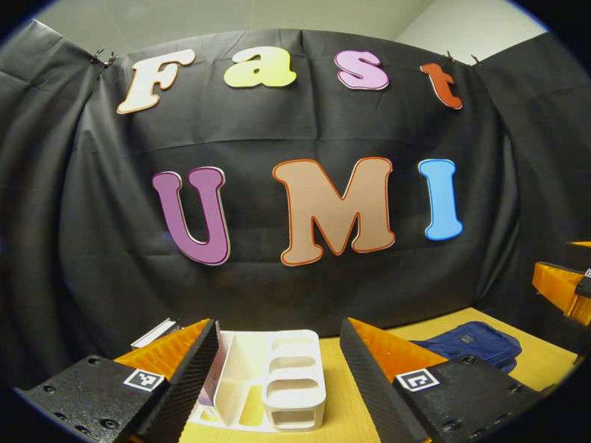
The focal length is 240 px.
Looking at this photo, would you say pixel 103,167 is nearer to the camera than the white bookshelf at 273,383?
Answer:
no
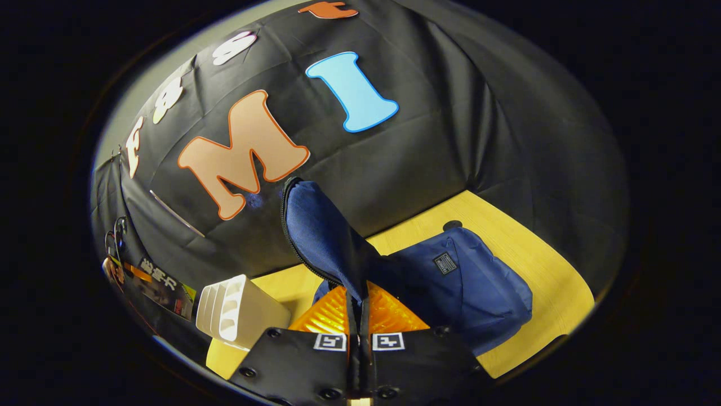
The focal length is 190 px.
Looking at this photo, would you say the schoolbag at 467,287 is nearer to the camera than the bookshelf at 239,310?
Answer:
yes
